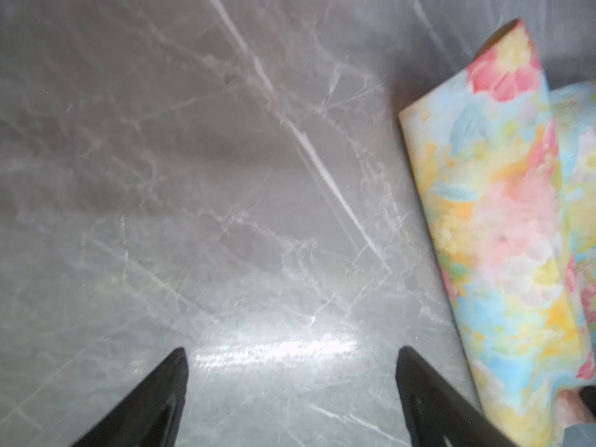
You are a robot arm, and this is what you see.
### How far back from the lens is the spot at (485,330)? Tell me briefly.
The spot at (485,330) sits 19.4 cm from the camera.

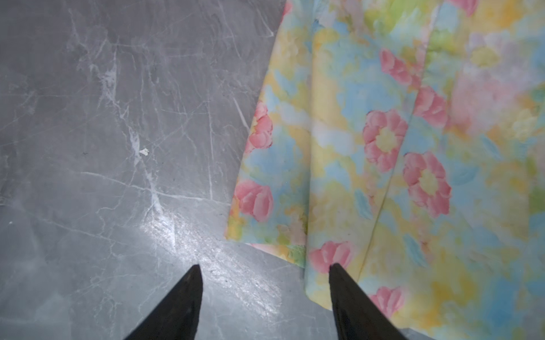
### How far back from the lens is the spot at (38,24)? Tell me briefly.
The spot at (38,24) sits 16.1 cm from the camera.

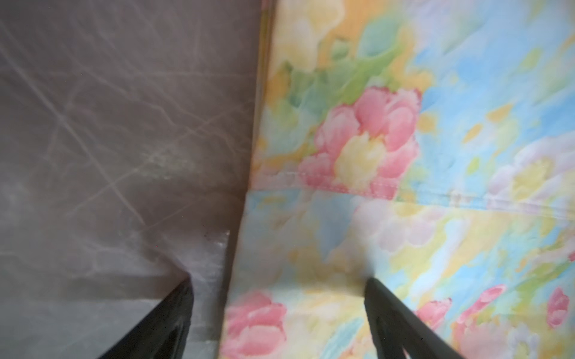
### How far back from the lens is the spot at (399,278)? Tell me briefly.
The spot at (399,278) sits 9.9 cm from the camera.

